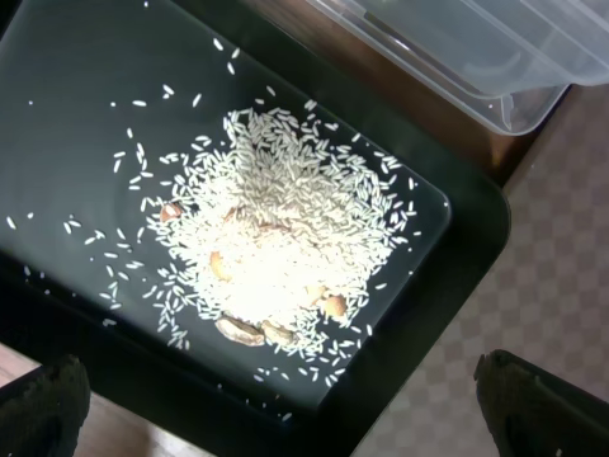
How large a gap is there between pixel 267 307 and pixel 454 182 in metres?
0.119

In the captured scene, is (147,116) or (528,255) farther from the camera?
(528,255)

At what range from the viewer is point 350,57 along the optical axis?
0.216 m

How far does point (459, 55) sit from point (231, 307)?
0.179 m

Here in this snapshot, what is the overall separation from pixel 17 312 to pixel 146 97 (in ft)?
0.414

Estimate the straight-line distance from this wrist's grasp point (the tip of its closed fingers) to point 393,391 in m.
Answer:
0.136

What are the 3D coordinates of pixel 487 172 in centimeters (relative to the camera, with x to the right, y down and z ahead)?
(10.2, -3.2, 23.7)

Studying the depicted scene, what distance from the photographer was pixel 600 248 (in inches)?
9.94

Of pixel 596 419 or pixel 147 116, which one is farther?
pixel 147 116

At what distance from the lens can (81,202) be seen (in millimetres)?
209

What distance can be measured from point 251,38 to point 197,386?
7.40 inches

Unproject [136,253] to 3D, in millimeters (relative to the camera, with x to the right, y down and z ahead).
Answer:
(-91, 13, 217)

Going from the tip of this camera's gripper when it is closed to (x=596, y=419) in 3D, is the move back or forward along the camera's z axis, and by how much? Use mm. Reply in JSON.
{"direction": "back", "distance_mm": 29}

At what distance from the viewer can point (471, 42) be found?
0.214 meters

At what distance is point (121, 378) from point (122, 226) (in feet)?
0.256

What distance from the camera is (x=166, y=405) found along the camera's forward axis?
206mm

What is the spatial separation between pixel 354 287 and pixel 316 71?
0.385 ft

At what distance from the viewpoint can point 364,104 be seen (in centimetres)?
19.4

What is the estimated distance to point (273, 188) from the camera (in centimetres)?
21.7

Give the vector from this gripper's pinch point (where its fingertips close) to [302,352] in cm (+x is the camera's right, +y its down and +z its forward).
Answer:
(0.5, 3.8, 14.4)

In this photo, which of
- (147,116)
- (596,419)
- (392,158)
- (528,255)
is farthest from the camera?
(528,255)

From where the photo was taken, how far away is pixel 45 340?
0.192 m

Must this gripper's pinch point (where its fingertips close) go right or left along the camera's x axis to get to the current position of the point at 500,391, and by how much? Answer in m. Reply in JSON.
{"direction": "right", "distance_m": 0.048}

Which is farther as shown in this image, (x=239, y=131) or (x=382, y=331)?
(x=382, y=331)

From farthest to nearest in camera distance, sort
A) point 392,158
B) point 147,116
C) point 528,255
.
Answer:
point 528,255 > point 392,158 > point 147,116

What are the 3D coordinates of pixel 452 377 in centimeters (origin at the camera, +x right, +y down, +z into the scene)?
(8.9, 9.1, 25.5)

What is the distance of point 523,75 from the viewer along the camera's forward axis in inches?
8.64
